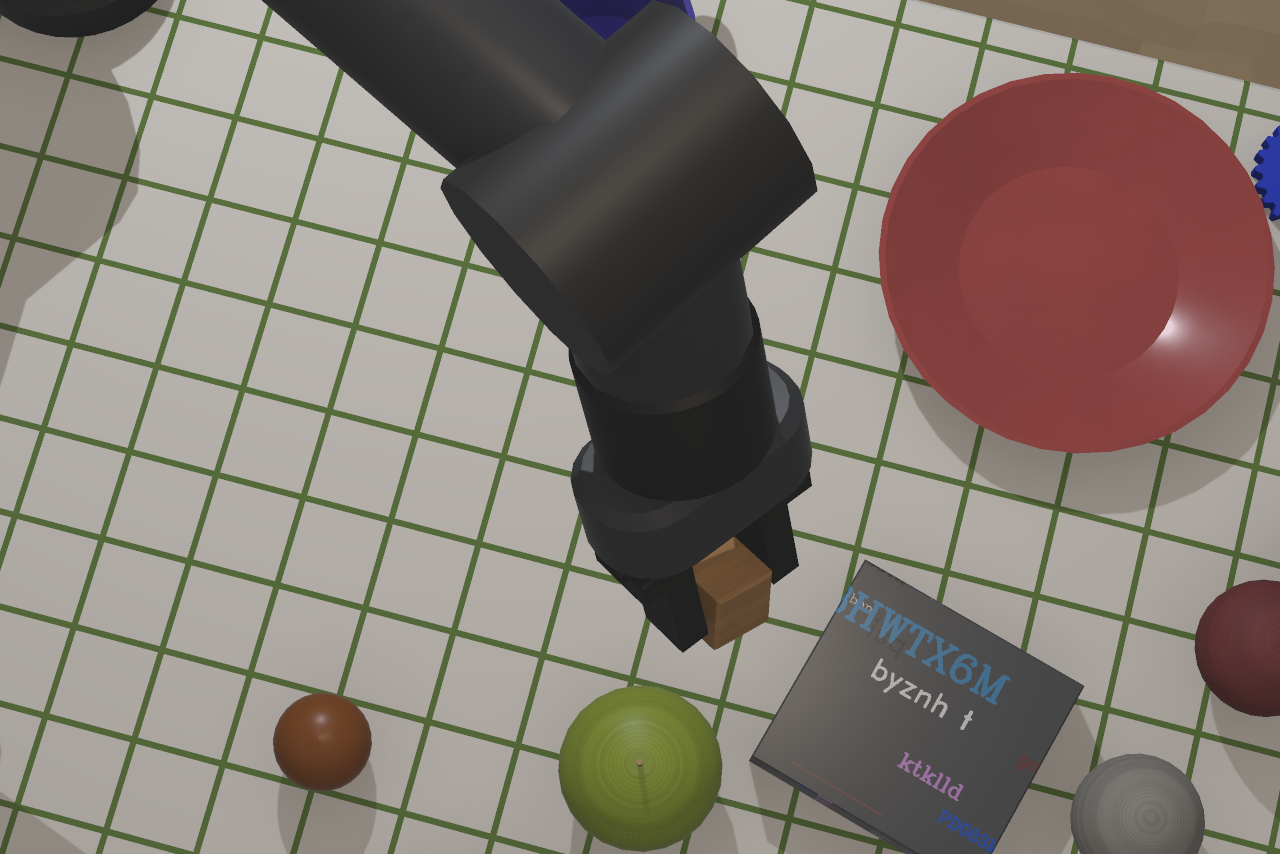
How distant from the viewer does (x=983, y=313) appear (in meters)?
1.06

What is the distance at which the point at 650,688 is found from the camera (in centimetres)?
99.2

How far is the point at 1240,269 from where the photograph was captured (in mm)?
1054

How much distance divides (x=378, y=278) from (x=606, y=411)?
316 mm

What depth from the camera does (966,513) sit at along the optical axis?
104.9 cm

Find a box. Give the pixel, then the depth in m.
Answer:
[916,721], 1.000 m

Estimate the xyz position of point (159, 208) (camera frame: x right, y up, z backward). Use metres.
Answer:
(-0.226, 0.103, -1.083)

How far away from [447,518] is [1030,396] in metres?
0.27

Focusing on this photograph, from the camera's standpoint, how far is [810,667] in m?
1.00

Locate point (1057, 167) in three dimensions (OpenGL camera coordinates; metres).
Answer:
(0.195, 0.121, -1.079)

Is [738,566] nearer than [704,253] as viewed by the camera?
No

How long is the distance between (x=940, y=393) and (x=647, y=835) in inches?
9.38

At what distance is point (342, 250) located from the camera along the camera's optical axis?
1078 mm

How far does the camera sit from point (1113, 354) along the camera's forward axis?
106.0 cm

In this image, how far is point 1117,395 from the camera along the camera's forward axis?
105.0 centimetres

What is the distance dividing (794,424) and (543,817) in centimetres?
27.5

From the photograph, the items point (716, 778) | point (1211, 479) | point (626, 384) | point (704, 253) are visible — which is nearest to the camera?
point (704, 253)

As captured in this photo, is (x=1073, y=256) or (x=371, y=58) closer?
(x=371, y=58)

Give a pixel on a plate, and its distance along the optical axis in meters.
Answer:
(1076, 263), 1.069 meters
